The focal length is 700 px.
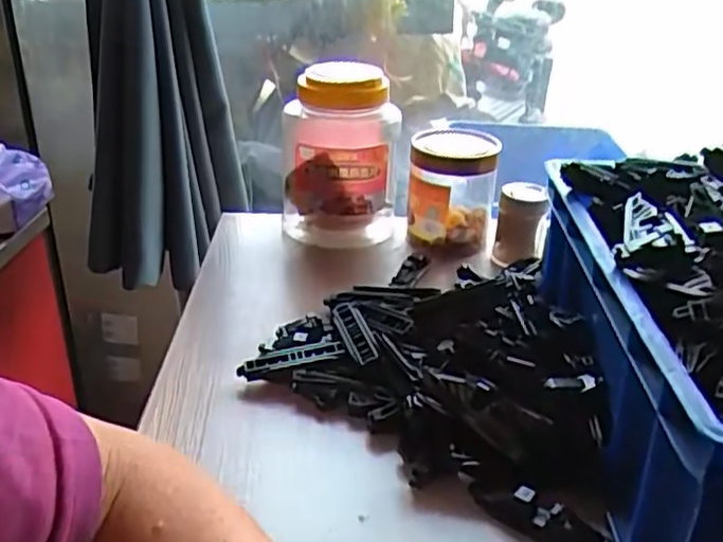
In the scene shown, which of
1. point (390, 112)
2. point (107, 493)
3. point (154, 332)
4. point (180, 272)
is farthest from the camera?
point (154, 332)

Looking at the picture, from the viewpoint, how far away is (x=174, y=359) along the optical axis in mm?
518

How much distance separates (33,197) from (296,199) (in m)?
0.33

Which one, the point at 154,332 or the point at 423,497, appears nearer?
the point at 423,497

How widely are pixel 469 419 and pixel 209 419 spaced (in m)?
0.18

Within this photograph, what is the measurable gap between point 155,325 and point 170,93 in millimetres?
700

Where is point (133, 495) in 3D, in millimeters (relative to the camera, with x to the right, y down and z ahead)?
(-93, 92, 282)

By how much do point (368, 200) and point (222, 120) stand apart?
7.18 inches

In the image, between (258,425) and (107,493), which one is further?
(258,425)

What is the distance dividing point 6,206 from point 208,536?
622 millimetres

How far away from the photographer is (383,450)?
454 mm

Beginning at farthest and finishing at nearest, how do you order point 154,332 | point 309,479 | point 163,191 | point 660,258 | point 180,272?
point 154,332, point 180,272, point 163,191, point 309,479, point 660,258

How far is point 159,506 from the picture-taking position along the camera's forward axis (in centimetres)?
28.1

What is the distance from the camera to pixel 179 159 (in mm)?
725

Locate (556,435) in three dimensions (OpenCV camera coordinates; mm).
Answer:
(113, 96, 411)

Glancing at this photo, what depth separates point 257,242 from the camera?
27.09 inches

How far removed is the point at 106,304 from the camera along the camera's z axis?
127.0 cm

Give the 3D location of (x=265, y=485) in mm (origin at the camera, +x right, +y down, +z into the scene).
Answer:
(-62, 137, 446)

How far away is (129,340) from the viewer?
51.92 inches

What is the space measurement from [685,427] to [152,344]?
3.797ft

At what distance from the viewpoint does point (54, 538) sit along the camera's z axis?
0.836ft

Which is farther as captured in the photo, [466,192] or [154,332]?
[154,332]

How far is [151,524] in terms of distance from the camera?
274 millimetres
